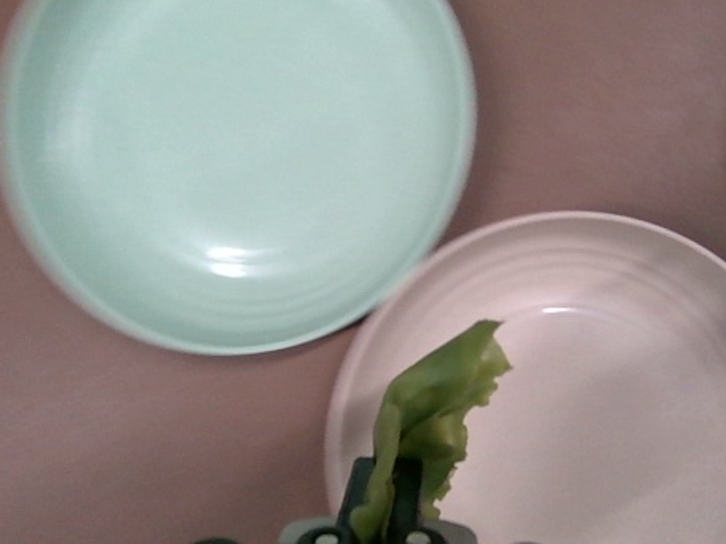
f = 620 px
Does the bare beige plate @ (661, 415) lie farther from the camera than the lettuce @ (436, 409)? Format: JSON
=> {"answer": true}
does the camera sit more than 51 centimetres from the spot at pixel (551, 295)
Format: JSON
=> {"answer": false}
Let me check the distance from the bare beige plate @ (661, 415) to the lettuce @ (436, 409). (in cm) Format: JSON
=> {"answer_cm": 15.4}
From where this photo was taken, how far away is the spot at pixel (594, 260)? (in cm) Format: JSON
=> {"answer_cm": 24.9}
